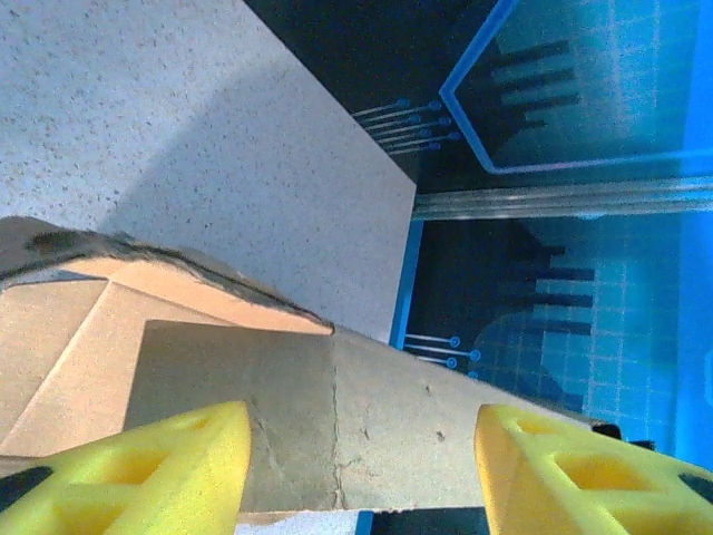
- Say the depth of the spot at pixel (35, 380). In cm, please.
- 31.1 centimeters
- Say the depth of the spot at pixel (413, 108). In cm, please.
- 59.4 centimeters
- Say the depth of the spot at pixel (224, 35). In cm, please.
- 44.4 centimeters
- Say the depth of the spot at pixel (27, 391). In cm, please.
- 30.8 centimeters
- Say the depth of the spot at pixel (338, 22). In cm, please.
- 47.3 centimeters
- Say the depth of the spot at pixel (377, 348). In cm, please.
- 15.8 centimeters
